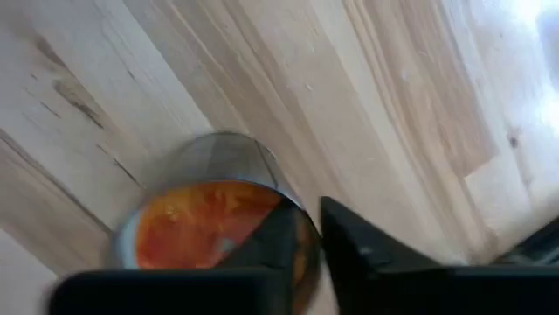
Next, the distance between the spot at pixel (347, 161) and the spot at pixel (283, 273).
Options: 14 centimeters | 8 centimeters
14 centimeters
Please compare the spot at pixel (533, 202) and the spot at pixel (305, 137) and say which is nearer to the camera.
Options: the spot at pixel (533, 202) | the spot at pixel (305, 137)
the spot at pixel (305, 137)
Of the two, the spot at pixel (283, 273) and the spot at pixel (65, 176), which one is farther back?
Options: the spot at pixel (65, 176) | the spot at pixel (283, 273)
the spot at pixel (65, 176)
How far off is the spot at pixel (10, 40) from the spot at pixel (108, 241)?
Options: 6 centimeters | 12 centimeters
12 centimeters
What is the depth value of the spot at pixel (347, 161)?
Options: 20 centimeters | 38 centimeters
20 centimeters
